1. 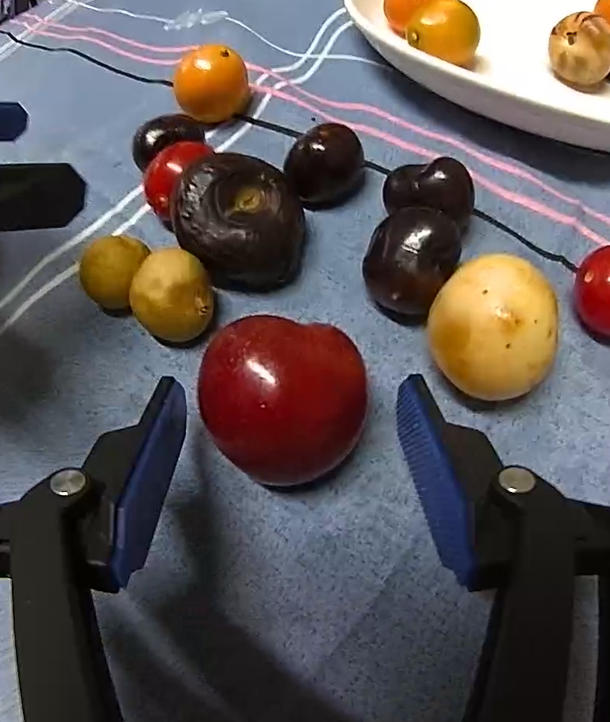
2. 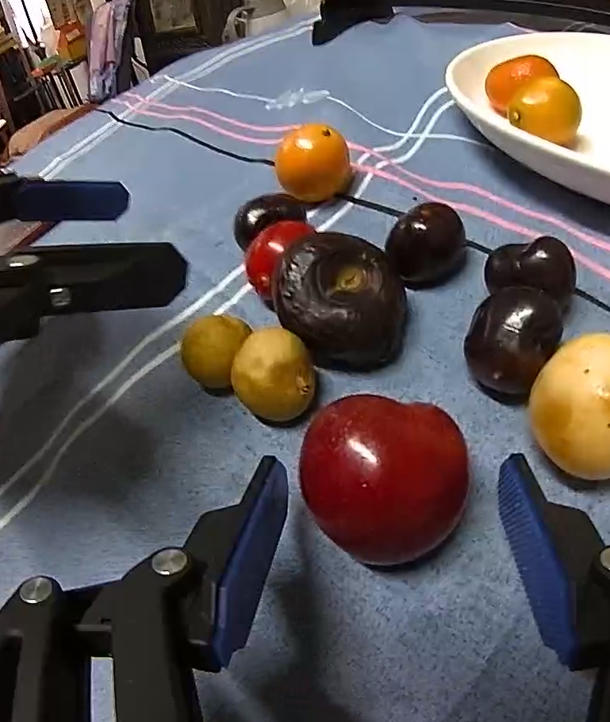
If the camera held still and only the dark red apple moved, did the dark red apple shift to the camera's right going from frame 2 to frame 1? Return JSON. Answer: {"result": "no"}
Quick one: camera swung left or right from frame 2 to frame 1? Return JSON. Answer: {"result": "right"}
